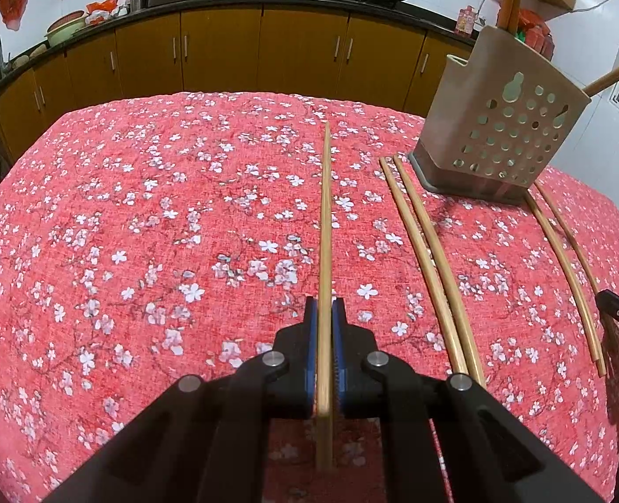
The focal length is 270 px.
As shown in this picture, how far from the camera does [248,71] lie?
1045 millimetres

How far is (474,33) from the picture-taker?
45.62 inches

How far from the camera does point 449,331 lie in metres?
0.13

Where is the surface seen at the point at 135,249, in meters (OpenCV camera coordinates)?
(-0.105, 0.000, 0.139)

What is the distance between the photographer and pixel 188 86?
1057mm

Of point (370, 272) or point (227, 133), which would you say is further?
point (227, 133)

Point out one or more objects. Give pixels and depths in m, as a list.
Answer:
- red flowered cloth [147, 239]: 0.144 m

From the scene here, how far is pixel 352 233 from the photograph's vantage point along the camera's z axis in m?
0.17

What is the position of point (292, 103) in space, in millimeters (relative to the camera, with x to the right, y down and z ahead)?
(-20, -164, 269)

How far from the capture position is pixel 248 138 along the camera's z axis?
0.22 meters

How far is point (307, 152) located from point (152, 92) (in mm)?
1373

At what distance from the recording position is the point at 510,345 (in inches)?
4.97

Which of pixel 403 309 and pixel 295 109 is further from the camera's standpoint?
pixel 295 109

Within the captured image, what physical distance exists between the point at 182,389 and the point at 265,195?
13.9cm

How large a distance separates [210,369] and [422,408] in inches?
3.57

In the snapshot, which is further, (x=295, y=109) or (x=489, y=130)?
(x=295, y=109)

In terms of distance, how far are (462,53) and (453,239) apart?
1410 mm

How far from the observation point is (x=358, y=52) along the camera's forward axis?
3.235ft
